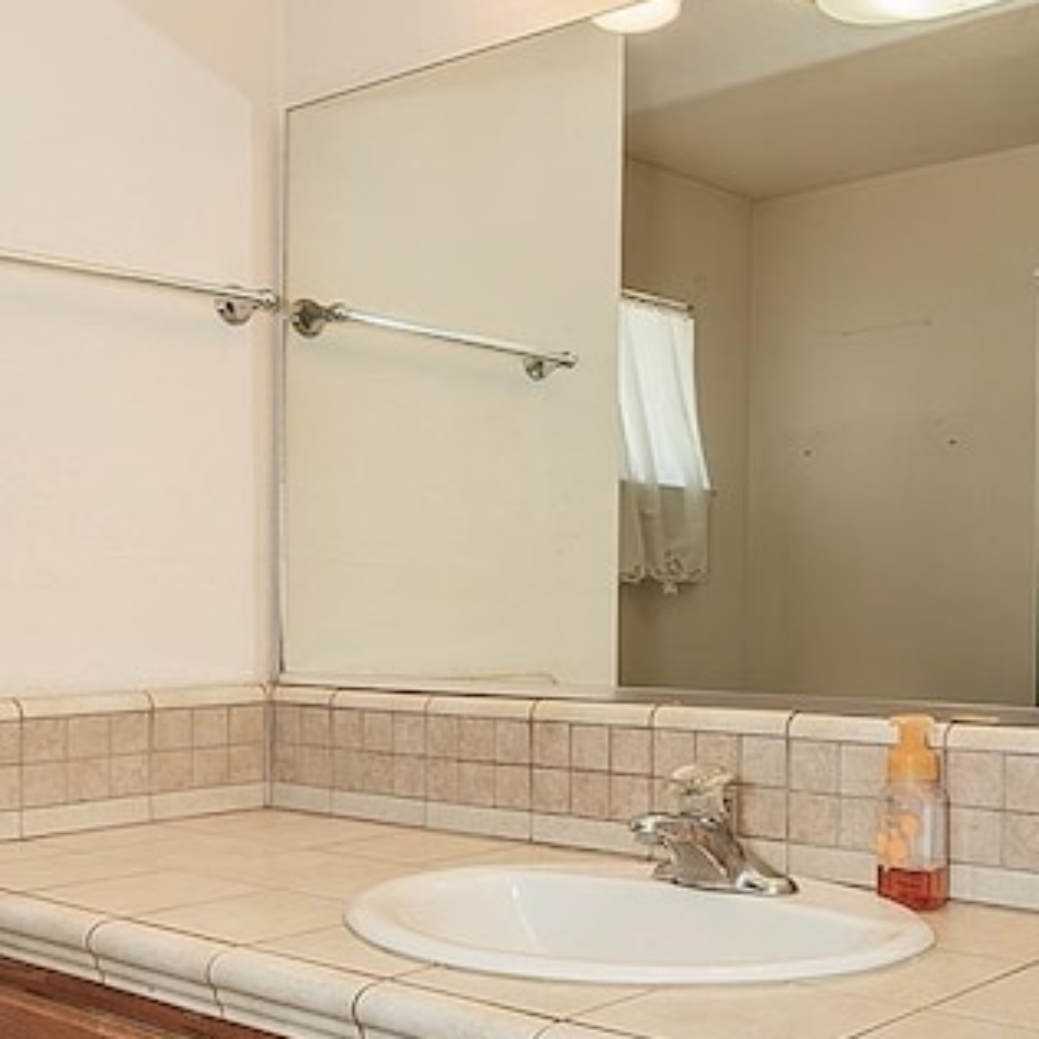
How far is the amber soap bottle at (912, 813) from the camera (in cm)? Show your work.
Edge pixels: (913, 714), (913, 911)
Physical size ≈ 18.4 cm
Size in the image = 911 - 714 = 197 px
Focal length ≈ 1630 px
Distance from the camera = focal length × physical size / size in the image = 1630 × 18.4 / 197 = 152.2 cm
